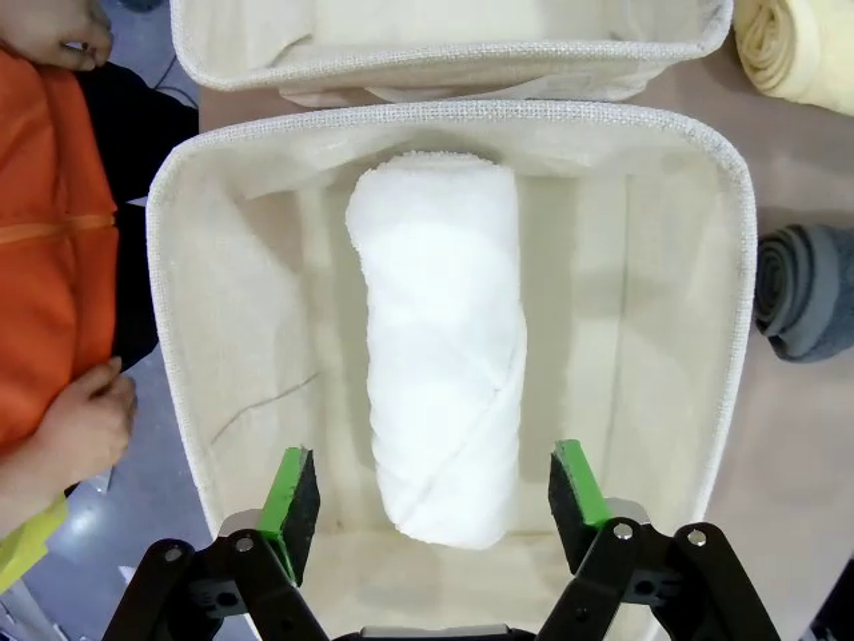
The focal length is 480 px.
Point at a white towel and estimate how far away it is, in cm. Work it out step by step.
Pixel: (441, 346)
Endpoints: (368, 356), (525, 345)
Apparent size = sqrt((525 - 368)^2 + (356 - 345)^2) = 157 px
Actual size ≈ 7.8 cm
Distance = focal length * actual size / apparent size = 480 * 7.8 / 157 = 23.8 cm
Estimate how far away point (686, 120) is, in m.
0.128
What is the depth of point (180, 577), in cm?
8.2
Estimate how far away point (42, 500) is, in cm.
31.1
